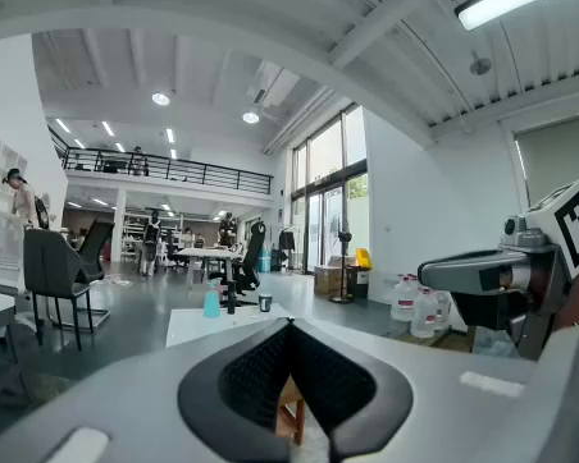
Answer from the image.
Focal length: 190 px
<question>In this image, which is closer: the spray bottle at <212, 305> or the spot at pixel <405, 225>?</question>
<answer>the spray bottle at <212, 305></answer>
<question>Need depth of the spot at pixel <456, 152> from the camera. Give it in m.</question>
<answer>2.01 m</answer>
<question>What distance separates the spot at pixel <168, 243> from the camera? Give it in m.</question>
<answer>4.70 m</answer>
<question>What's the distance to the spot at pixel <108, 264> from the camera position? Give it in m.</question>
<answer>4.08 m</answer>
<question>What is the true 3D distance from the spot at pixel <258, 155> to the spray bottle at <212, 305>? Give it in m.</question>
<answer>7.05 m</answer>
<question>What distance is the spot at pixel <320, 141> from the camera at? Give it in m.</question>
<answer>5.36 m</answer>
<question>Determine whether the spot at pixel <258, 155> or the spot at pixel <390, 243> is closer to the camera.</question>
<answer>the spot at pixel <390, 243></answer>
